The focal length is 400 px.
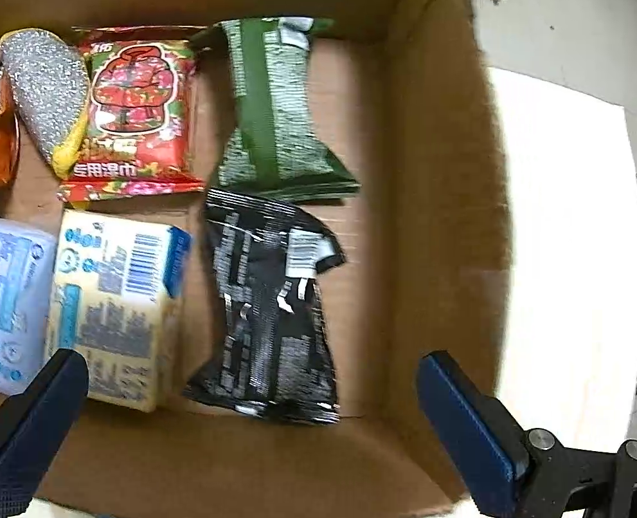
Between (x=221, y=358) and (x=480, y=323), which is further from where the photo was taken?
(x=221, y=358)

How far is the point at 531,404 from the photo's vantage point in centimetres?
22.8

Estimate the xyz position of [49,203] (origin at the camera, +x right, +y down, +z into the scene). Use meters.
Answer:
(-0.163, -0.033, 0.200)

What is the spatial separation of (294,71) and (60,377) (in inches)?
7.85

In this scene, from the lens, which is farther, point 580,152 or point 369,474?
point 580,152

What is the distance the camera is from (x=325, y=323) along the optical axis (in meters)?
0.25

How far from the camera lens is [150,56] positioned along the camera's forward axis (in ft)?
0.73

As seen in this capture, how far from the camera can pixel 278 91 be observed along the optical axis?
21.0cm

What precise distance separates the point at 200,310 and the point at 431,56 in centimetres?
20.0

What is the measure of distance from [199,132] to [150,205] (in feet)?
0.20

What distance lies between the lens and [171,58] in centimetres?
22.8

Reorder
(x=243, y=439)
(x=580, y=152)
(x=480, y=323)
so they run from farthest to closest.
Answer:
(x=580, y=152) → (x=243, y=439) → (x=480, y=323)

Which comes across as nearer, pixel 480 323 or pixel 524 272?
pixel 480 323

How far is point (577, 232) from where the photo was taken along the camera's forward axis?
0.24 metres

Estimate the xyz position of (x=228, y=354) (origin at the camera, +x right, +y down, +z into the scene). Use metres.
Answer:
(-0.051, 0.056, 0.222)

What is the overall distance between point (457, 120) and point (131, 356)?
19.6 centimetres

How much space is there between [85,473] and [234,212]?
0.17 meters

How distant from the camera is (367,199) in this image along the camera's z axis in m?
0.26

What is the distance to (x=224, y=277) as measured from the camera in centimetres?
22.7

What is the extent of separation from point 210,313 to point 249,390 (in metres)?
0.06

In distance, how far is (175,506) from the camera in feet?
0.38

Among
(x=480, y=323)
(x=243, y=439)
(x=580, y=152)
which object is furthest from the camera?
(x=580, y=152)

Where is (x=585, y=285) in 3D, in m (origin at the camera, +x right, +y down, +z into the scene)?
(0.197, 0.021, 0.240)
